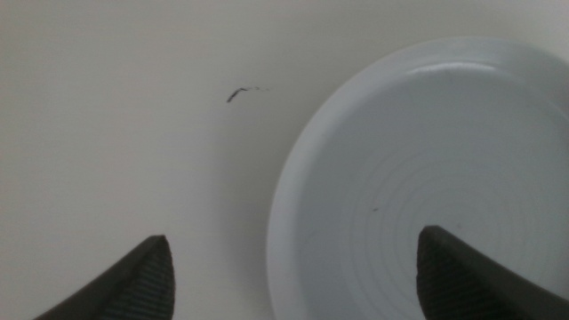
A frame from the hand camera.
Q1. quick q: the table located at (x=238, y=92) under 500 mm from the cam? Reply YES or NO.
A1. YES

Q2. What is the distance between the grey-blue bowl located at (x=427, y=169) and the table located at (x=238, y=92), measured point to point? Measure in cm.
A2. 9.9 cm

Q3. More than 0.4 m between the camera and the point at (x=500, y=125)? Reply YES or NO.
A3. NO

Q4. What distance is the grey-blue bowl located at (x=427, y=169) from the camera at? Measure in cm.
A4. 19.8 cm

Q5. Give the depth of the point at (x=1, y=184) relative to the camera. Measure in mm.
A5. 179 mm

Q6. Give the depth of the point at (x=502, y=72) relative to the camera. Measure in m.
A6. 0.205 m

